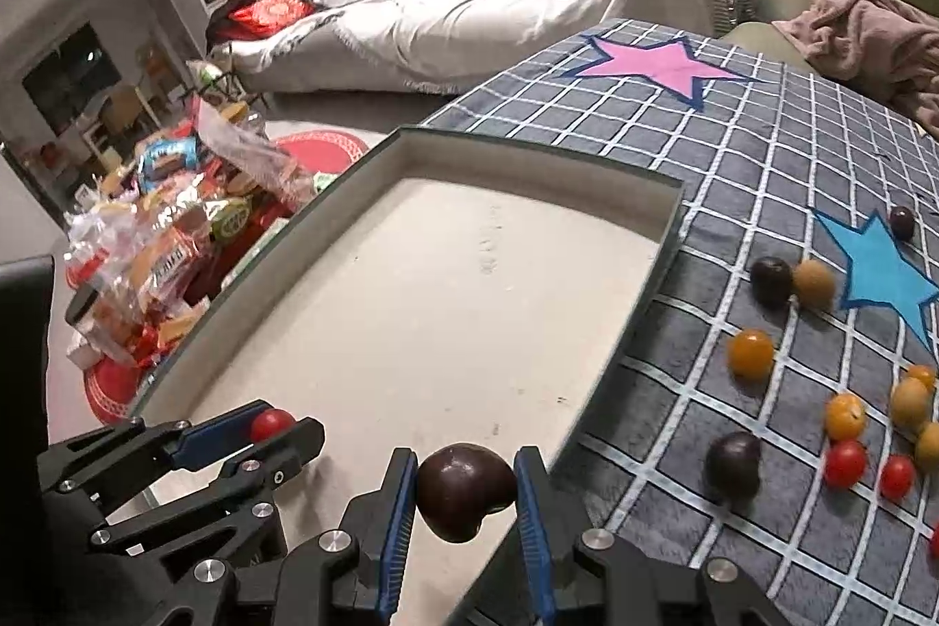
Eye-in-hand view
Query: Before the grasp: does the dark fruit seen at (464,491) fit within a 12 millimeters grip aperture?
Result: No.
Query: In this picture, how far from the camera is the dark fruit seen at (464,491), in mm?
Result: 104
